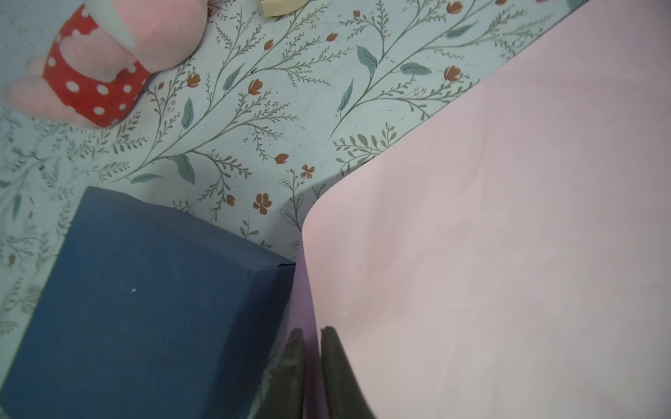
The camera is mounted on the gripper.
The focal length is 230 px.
How far left or right should I steer the arm to line up with the gift box near (x=145, y=308)? Report lengths in metres. Tell me briefly.
About 0.087 metres left, I think.
In the direction the gripper is pointing, how far off is the gift box near (x=145, y=308)? Report lengths in metres. Tell me briefly.
Roughly 0.027 metres.
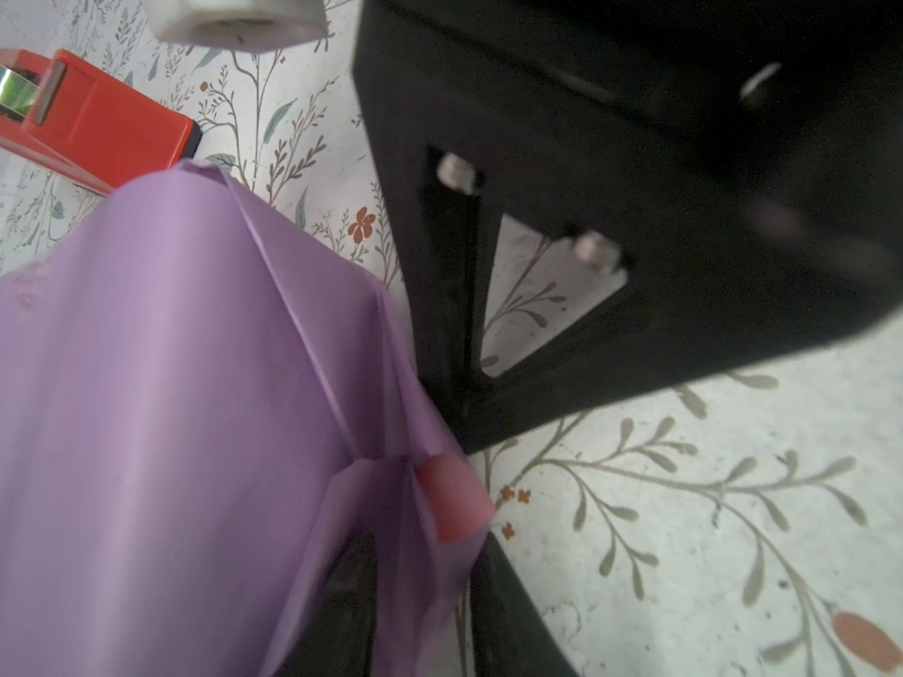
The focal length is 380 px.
How far left or right should I steer the arm to line up with the red tape dispenser near (x=93, y=122)? Report lengths in metres. Tell me briefly.
About 0.173 metres left, I think.
In the direction the gripper is pointing, how far off is the red tape dispenser near (x=93, y=122)? Report lengths in metres. Tell me briefly.
Roughly 0.167 metres.
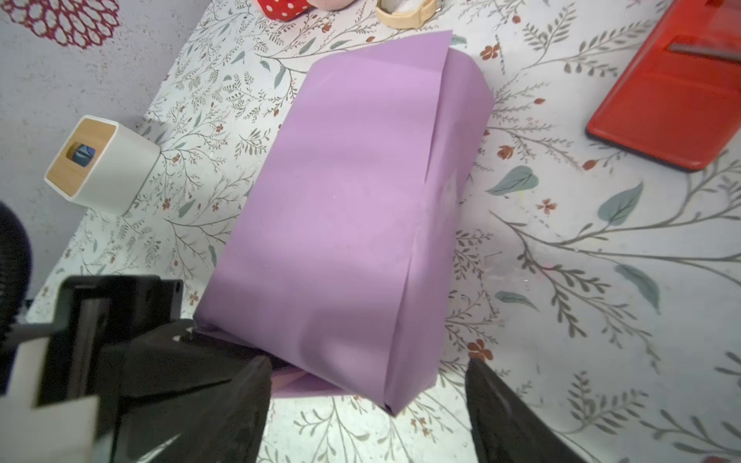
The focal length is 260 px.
How far left or right should I steer the arm to line up with the paper near (x=340, y=201)? Report lengths in metres. Tell me briefly.
About 0.014 metres left, I think.
In the direction the gripper is pointing, how far off is the paper near (x=340, y=201)? Report lengths in metres. Tell me briefly.
Roughly 0.072 metres.
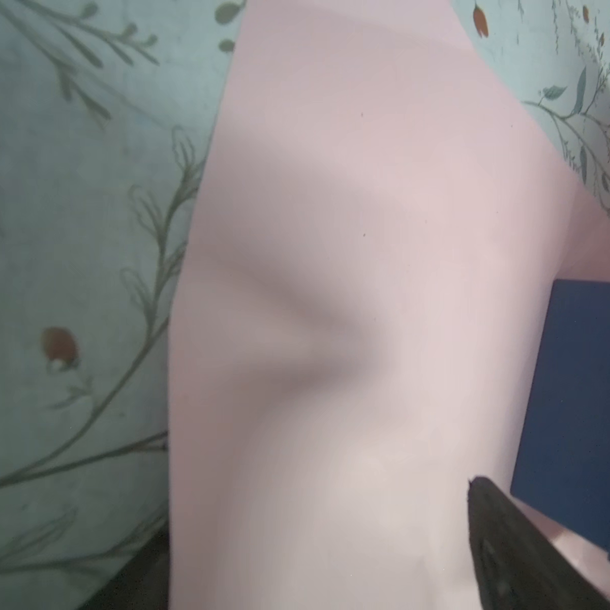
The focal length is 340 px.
How far left or right should I steer the arm to line up with the navy gift box near (x=593, y=412)? Report lengths in metres. Tell me briefly.
About 0.126 metres right, I think.
In the direction the gripper is pointing, how far off is the navy gift box near (x=593, y=412)? Report lengths in metres. Tell me briefly.
Roughly 0.068 metres.
